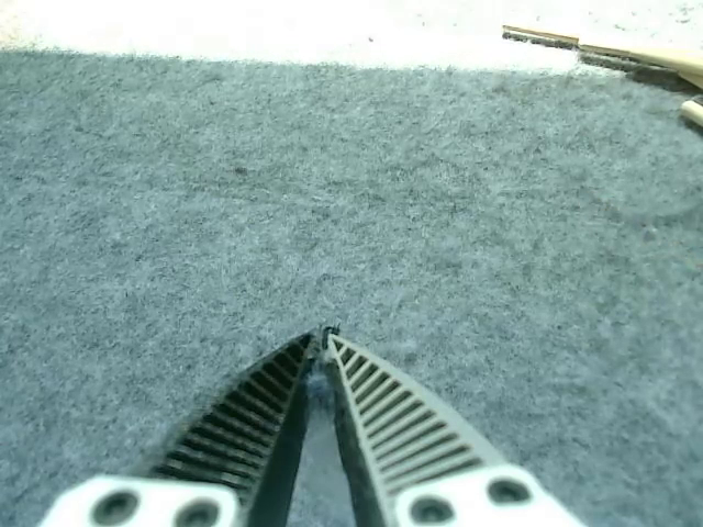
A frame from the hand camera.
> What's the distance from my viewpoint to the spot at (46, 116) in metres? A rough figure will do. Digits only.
0.27
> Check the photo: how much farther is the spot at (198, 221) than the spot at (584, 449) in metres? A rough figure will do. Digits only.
0.07
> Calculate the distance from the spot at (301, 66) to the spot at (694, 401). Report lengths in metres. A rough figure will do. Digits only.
0.21
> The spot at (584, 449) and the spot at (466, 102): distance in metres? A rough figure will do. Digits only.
0.15
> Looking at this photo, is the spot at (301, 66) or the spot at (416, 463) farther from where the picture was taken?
spot at (301, 66)
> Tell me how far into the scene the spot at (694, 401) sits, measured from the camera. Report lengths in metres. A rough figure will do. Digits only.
0.15
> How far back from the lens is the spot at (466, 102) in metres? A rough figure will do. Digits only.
0.22
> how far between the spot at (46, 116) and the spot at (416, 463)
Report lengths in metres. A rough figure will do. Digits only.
0.28
